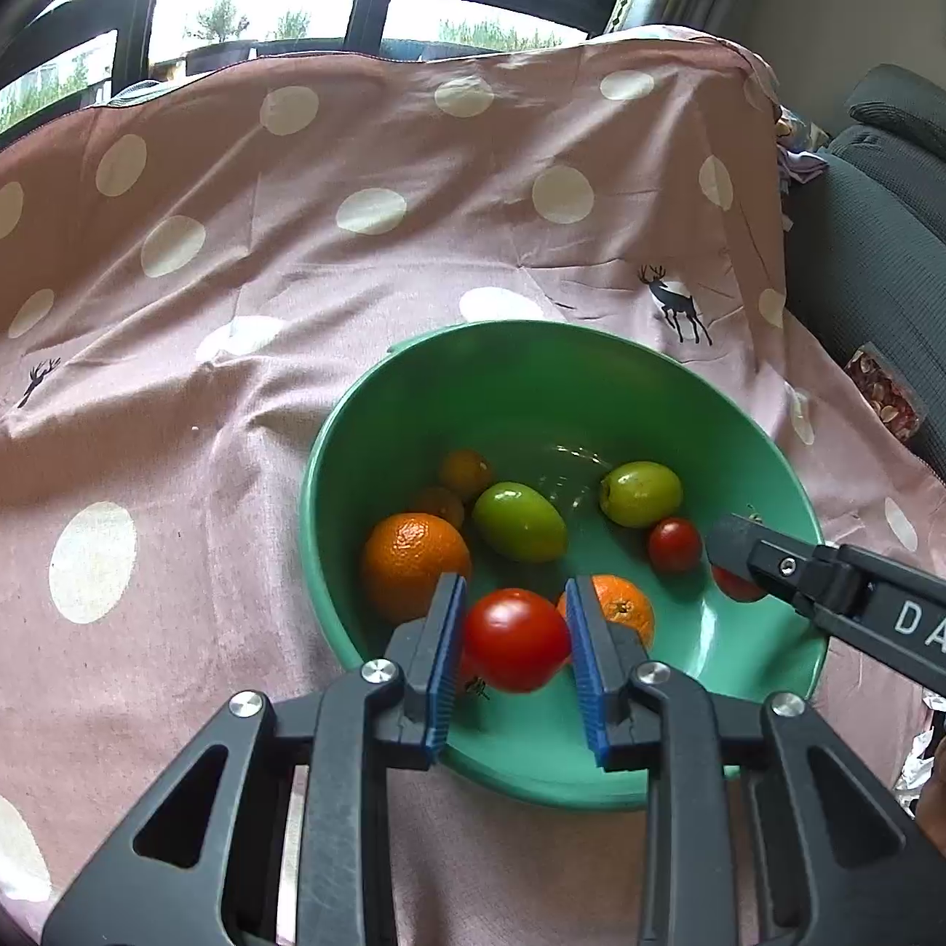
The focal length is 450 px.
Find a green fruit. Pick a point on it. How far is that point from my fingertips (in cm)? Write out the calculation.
Where the fingertips would meet: at (519, 592), depth: about 13.1 cm
Green fruit: at (512, 517), depth: about 19.4 cm
Forward = object depth - fingertip depth = 19.4 - 13.1 = 6.3 cm
Right of the fingertips: about -0.3 cm
Down from the fingertips: about -1.7 cm
Distance = sqrt(forward^2 + right^2 + down^2) = sqrt(6.3^2 + (-0.3)^2 + (-1.7)^2) = 6.5 cm
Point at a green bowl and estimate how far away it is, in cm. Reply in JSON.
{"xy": [557, 402], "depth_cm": 23.1}
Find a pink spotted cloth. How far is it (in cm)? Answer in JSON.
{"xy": [164, 284], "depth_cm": 26.4}
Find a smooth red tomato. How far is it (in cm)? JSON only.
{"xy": [517, 642], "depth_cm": 11.2}
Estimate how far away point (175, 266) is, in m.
0.27
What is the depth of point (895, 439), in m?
0.39
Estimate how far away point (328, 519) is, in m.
0.13
